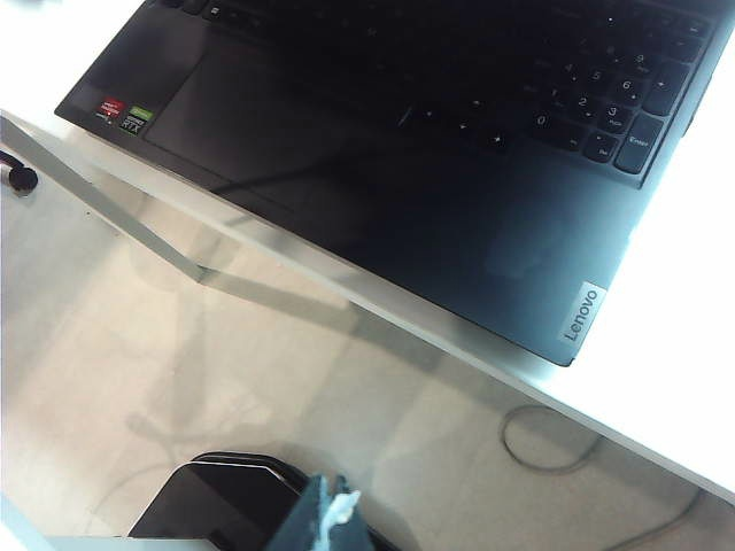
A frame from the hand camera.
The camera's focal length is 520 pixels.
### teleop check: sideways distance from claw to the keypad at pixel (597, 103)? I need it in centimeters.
Right 12.3 cm

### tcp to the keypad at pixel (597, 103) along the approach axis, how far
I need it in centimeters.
About 22.6 cm

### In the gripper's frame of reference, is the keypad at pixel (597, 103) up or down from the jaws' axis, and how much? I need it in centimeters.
Up 1.3 cm

